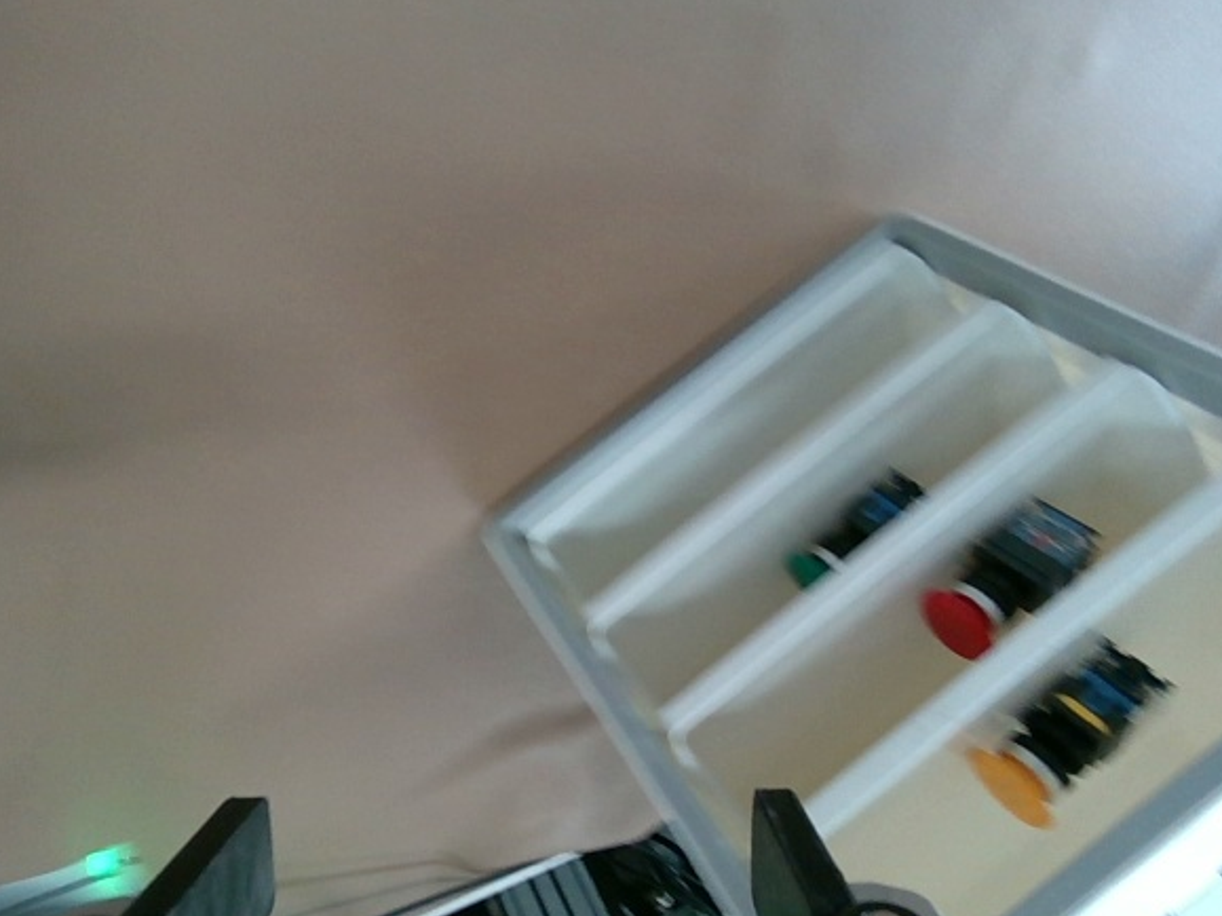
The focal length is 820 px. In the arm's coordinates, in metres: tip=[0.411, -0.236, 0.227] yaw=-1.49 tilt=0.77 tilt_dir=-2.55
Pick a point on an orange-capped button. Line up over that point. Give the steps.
Orange-capped button: at (1014, 777)
Spot straight below the gripper: (279, 301)
Offset right in the picture ≈ 0.219 m
Offset up in the picture ≈ -0.163 m
Picture right, in the arm's axes = (cos(yaw), sin(yaw)) = (cos(-1.49), sin(-1.49)) = (0.081, -0.997)
Picture up, in the arm's axes = (-sin(yaw), cos(yaw)) = (0.997, 0.081)
Move = offset right * picture right + offset up * picture up = 0.219 * (0.081, -0.997) + (-0.163) * (0.997, 0.081) = (-0.145, -0.232) m
Target = tip + move = (0.411, -0.236) + (-0.145, -0.232) = (0.266, -0.468) m
Distance to move = sqrt((-0.145)^2 + (-0.232)^2) = 0.274 m
Lined up before the move (within 0.02 m)? 0.274 >= 0.02, so no
